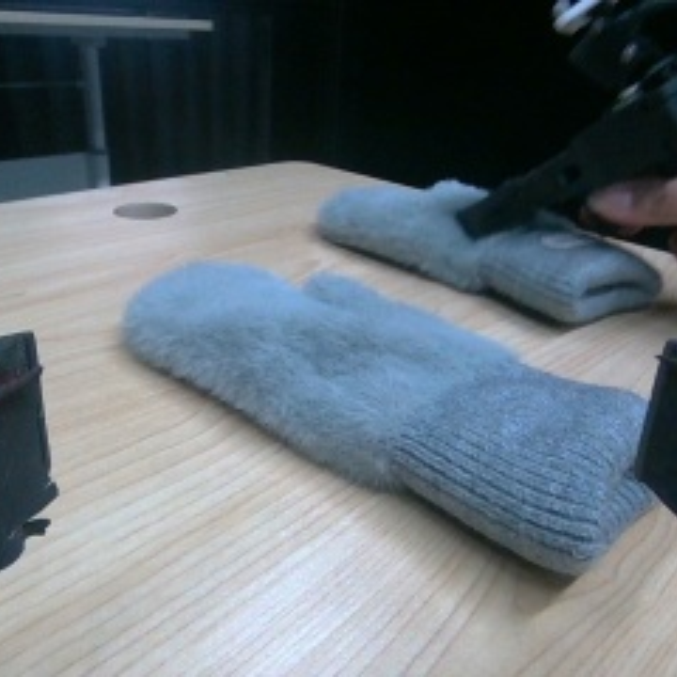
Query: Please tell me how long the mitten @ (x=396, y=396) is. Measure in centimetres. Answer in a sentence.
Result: End to end, the mitten @ (x=396, y=396) spans about 21.2 cm.
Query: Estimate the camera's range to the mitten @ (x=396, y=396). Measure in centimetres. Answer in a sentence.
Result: The estimated depth of the mitten @ (x=396, y=396) from the camera is 21.3 cm.
